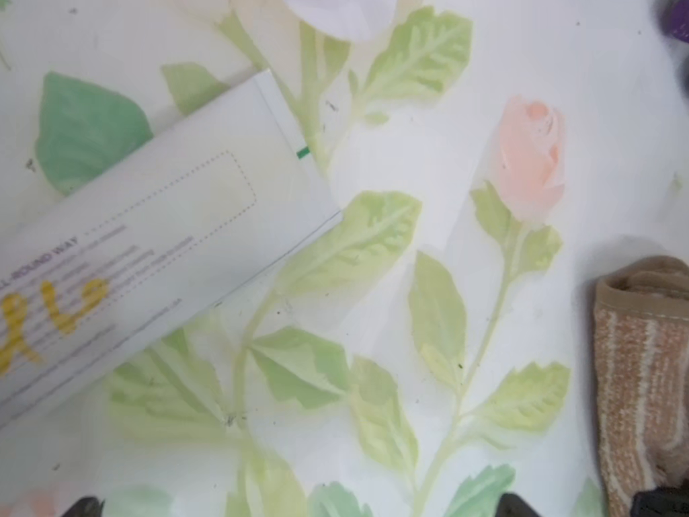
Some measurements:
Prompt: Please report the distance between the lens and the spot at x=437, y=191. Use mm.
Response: 168 millimetres

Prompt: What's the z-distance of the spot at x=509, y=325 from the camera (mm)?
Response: 184 millimetres

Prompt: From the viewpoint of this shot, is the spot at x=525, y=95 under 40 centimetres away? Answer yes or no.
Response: yes

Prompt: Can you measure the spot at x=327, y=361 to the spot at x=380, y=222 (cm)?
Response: 4.8 centimetres

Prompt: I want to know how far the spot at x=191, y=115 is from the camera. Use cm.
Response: 12.7 centimetres

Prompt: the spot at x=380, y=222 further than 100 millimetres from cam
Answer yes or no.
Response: yes

